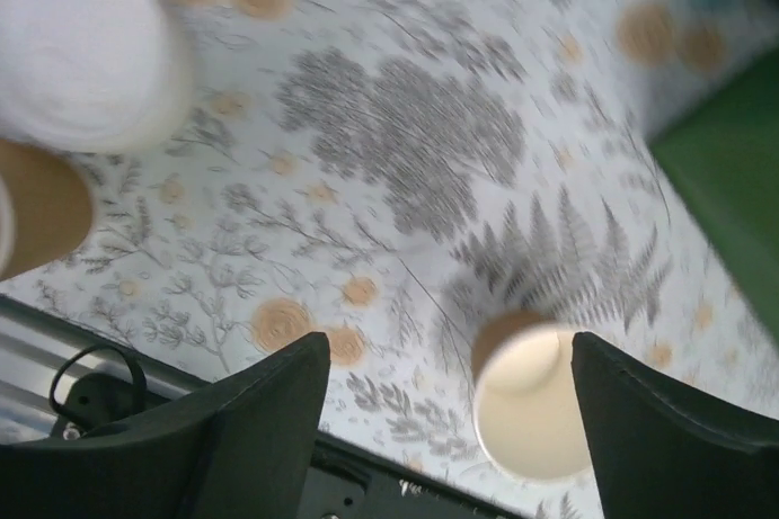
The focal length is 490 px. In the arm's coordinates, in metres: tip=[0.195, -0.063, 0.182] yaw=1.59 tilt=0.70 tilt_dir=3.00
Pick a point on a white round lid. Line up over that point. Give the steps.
White round lid: at (70, 61)
Where the gripper would land: (421, 255)
Error right in the picture ≈ -0.172 m
Error up in the picture ≈ 0.105 m
Picture right, in the arm's axes = (cos(yaw), sin(yaw)) = (cos(1.59), sin(1.59)) = (-0.019, 1.000)
Picture up, in the arm's axes = (-sin(yaw), cos(yaw)) = (-1.000, -0.019)
Move = error right × picture right + error up × picture up = -0.172 × (-0.019, 1.000) + 0.105 × (-1.000, -0.019) = (-0.102, -0.174) m
New position = tip + move = (0.195, -0.063) + (-0.102, -0.174) = (0.093, -0.237) m
Distance to move = √((-0.102)² + (-0.174)²) = 0.202 m
Lined up to begin with (within 0.02 m)? 0.202 ≥ 0.02, so no
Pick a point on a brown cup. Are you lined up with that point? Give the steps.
Brown cup: at (29, 208)
Where the gripper would land: (421, 255)
Error right in the picture ≈ -0.186 m
Error up in the picture ≈ 0.035 m
Picture right, in the arm's axes = (cos(yaw), sin(yaw)) = (cos(1.59), sin(1.59)) = (-0.019, 1.000)
Picture up, in the arm's axes = (-sin(yaw), cos(yaw)) = (-1.000, -0.019)
Move = error right × picture right + error up × picture up = -0.186 × (-0.019, 1.000) + 0.035 × (-1.000, -0.019) = (-0.031, -0.187) m
New position = tip + move = (0.195, -0.063) + (-0.031, -0.187) = (0.164, -0.250) m
Distance to move = √((-0.031)² + (-0.187)²) = 0.190 m
Lined up (within 0.02 m)? 0.190 ≥ 0.02, so no
